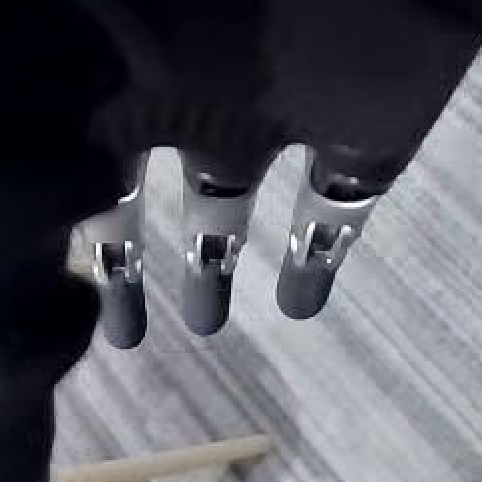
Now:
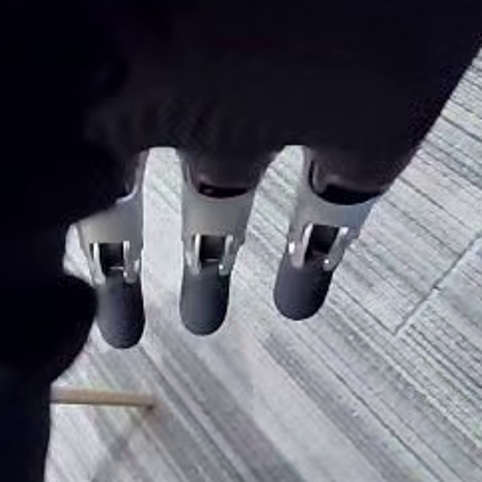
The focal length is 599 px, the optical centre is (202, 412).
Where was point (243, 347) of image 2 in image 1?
hidden
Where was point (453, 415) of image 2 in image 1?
[409, 276]
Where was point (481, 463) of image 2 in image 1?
[433, 323]
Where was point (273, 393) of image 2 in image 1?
hidden
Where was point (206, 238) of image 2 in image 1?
on the gripper
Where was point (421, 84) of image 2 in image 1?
on the gripper
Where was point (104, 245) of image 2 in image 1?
on the gripper
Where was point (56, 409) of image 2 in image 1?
out of view
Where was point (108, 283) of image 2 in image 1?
on the gripper
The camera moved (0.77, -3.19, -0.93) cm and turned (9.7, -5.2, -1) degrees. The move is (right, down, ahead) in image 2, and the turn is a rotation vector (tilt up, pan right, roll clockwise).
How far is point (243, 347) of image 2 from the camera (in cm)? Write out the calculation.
In image 1: hidden, so can't triangulate
Depth ≈ 74.5 cm
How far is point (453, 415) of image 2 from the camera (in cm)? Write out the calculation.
In image 1: (409, 276)
Lens distortion: small
With the camera's turn undone = (409, 276) rotated by (-9.7, 5.2, 1) degrees = (468, 381)
Parallax in y = 381 − 415 = -34 px
Pixels from centre = 381 − 412 = -31 px
Depth = (focal length × move down − pixels from centre × move ahead) / parallax = (599 × (-3.19) − (-31) × (-0.93)) / (-34) = (-1910.81 − 28.83) / (-34) = -1939.64 / (-34) = 57.0 cm
